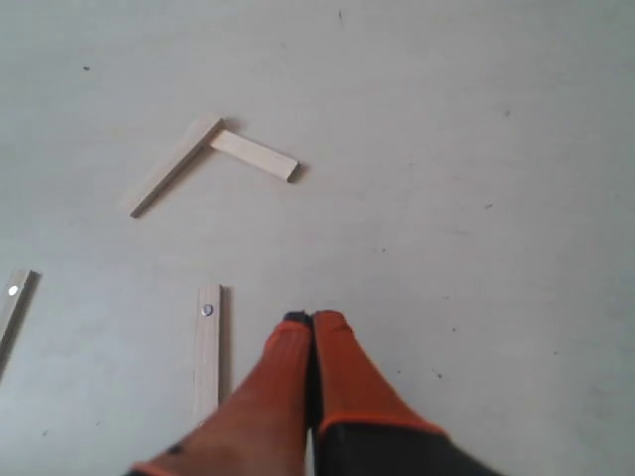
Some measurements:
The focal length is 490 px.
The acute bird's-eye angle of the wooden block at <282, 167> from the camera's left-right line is 33°.
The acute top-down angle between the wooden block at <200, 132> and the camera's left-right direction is 46°.
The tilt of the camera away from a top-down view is 29°.
